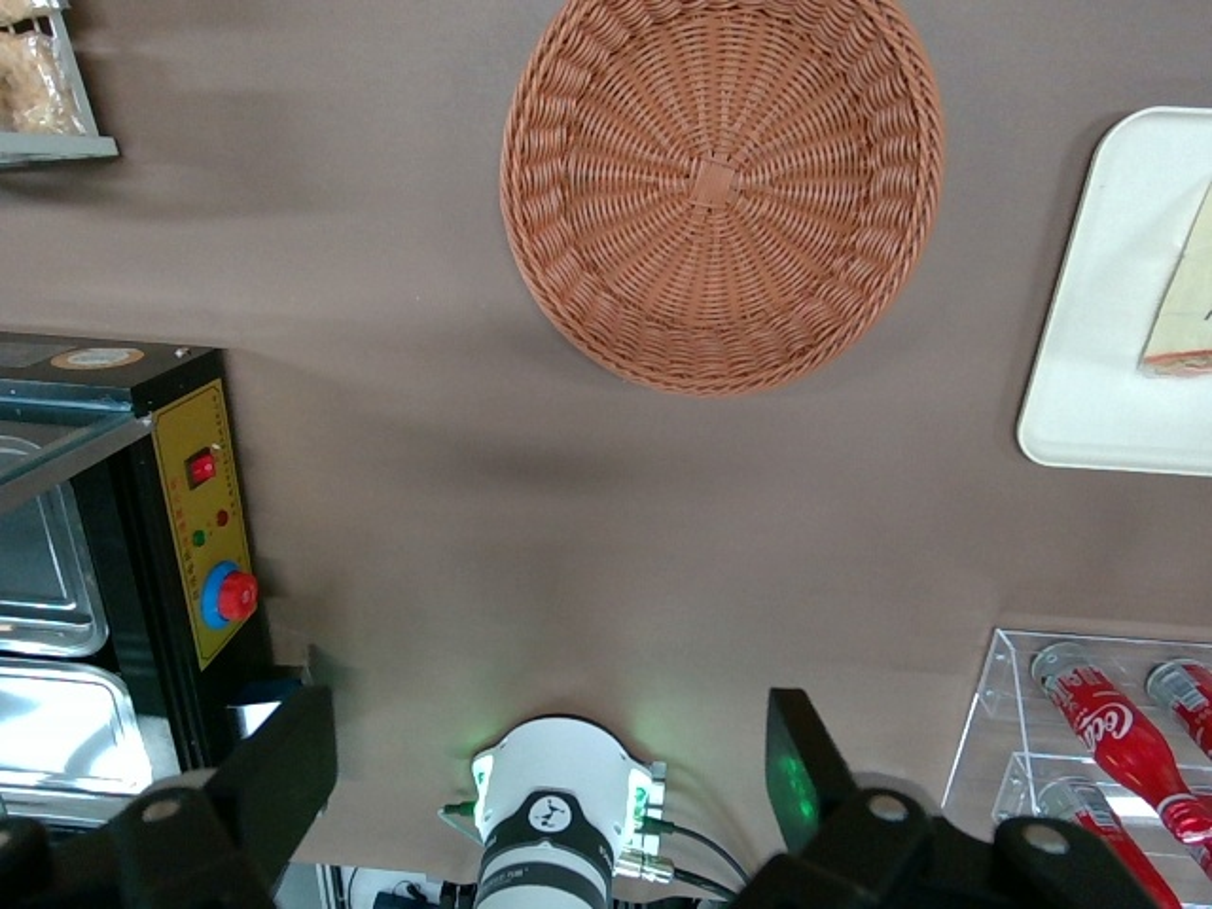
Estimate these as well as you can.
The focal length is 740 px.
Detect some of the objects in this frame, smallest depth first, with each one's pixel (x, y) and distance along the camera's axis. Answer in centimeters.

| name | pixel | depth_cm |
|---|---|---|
| gray rack | [38, 142] | 50.8 |
| round wicker basket | [709, 197] | 53.3 |
| red soda bottle | [1122, 741] | 56.6 |
| white rectangular tray | [1087, 404] | 58.3 |
| silver metal tray | [50, 601] | 61.7 |
| silver metal tray | [63, 728] | 63.9 |
| clear plastic bin | [1014, 743] | 72.1 |

